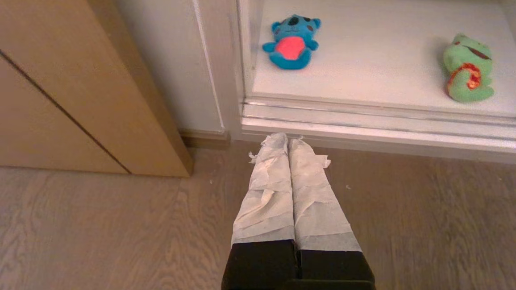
the green frog located at <468, 62> major axis length: 7.0 in
the blue bear toy located at <293, 46>–the green frog located at <468, 62> distance: 17.2 in
